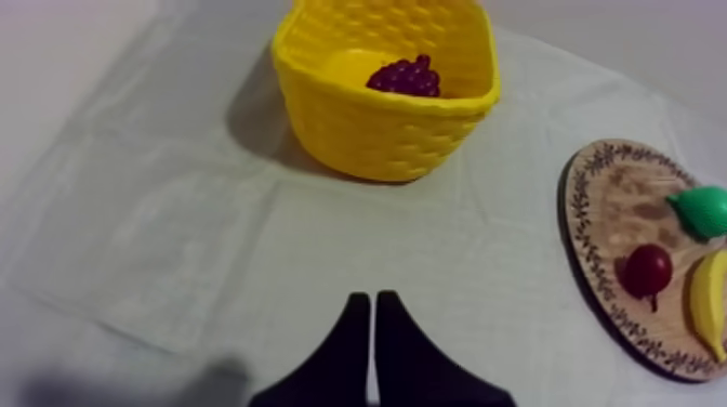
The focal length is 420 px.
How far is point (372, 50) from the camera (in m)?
0.488
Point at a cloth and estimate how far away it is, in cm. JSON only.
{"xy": [163, 217], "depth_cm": 34.0}
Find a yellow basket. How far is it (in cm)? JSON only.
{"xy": [379, 142], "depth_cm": 33.1}
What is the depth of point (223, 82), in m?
0.445
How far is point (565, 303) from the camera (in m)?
0.335
